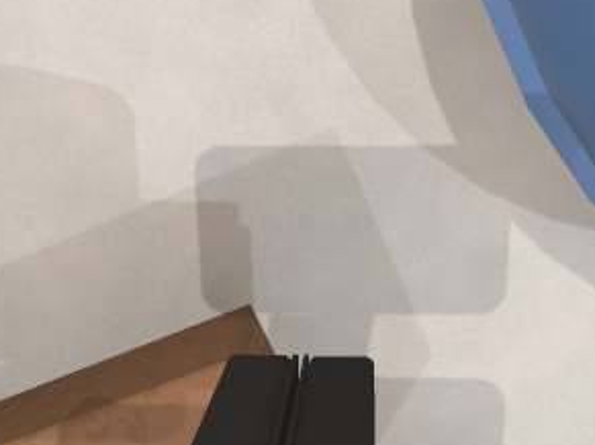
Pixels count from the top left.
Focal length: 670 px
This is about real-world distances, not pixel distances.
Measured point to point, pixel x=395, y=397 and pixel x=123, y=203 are 7.7 cm apart.
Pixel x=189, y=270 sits 15.5 cm from the camera.
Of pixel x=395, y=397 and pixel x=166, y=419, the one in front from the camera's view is pixel x=166, y=419.
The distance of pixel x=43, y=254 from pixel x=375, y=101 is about 8.2 cm.
